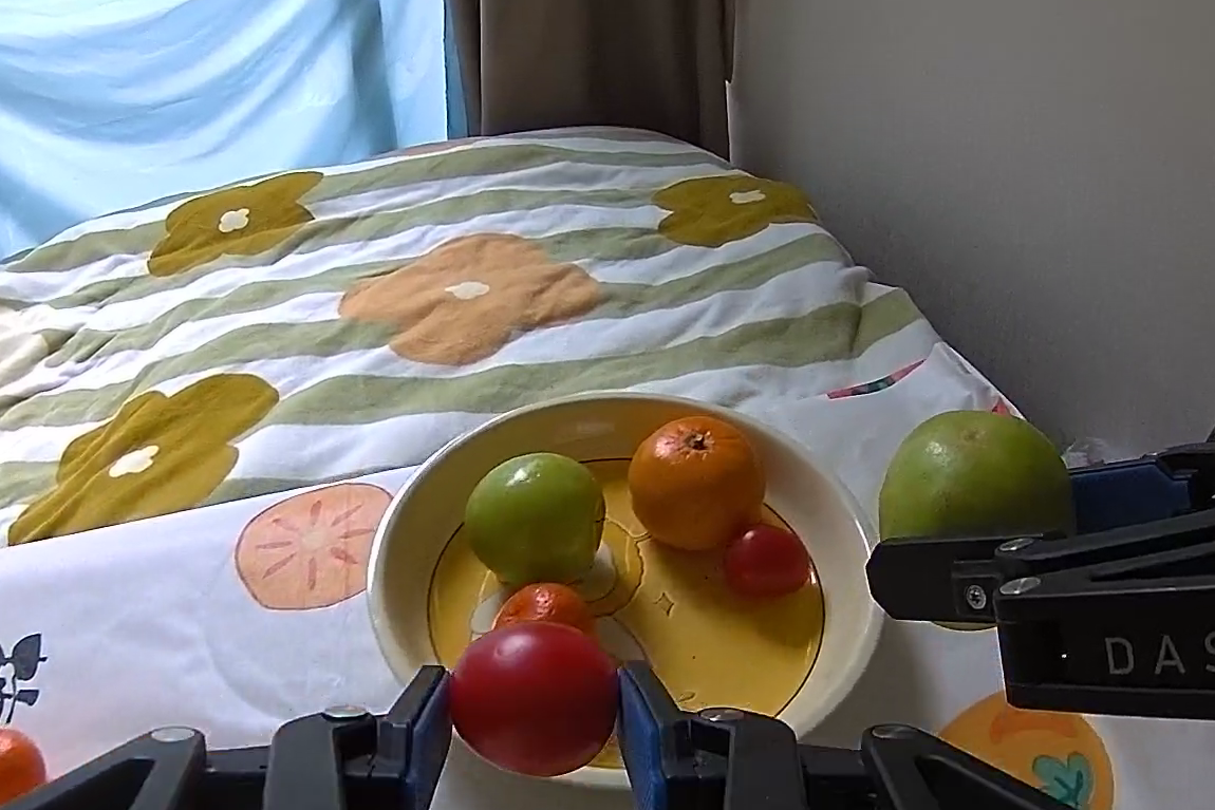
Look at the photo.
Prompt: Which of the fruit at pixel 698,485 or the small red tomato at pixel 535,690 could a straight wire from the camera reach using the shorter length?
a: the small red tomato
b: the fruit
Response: a: the small red tomato

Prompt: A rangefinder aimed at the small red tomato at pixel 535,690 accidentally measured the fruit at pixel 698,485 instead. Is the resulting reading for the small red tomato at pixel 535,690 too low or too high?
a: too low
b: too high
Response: b: too high

